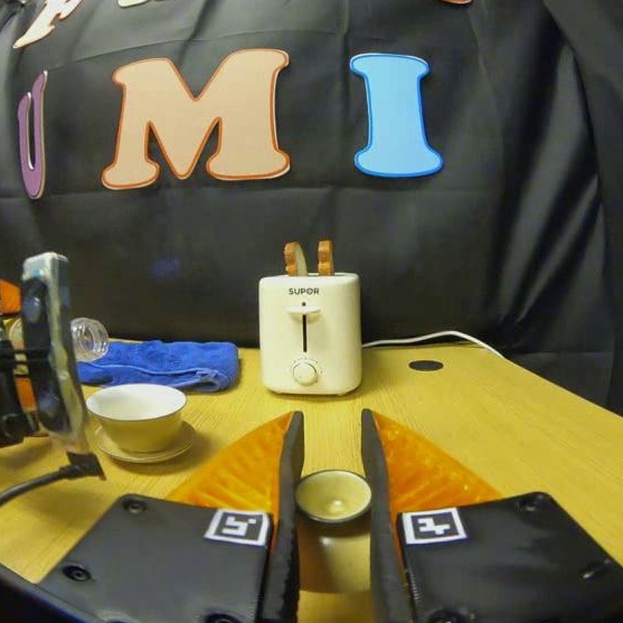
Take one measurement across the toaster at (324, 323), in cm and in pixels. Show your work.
Actual size ~ 13.0 cm
Edge pixels: (258, 327), (360, 322)
Apparent size = sqrt((360 - 258)**2 + (327 - 322)**2) = 102 px
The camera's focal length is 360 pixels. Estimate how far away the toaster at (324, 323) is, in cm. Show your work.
Distance from the camera = focal length * actual size / apparent size = 360 * 13.0 / 102 = 45.9 cm
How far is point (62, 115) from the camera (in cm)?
57.1
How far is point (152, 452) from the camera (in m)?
0.233
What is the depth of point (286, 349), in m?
0.430
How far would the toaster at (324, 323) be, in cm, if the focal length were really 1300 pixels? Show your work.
Distance from the camera = focal length * actual size / apparent size = 1300 * 13.0 / 102 = 165.7 cm
